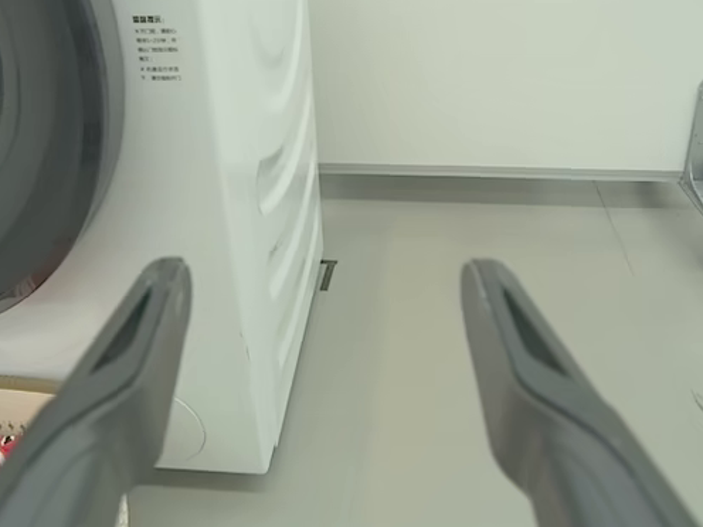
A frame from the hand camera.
The depth of the surface at (338, 184) is 134.4 cm.
The surface at (458, 24) is at a depth of 107.5 cm.
Comparing how far the surface at (292, 140) and the surface at (63, 72) are from the camera, the nearer is the surface at (63, 72).
Between the surface at (452, 476) and the surface at (362, 373), the object deeper in the scene is the surface at (362, 373).
From the viewpoint of this photo, the surface at (272, 387) is 70.1 cm away.
The distance from the surface at (272, 387) to the surface at (63, 72) is 37.4 cm.
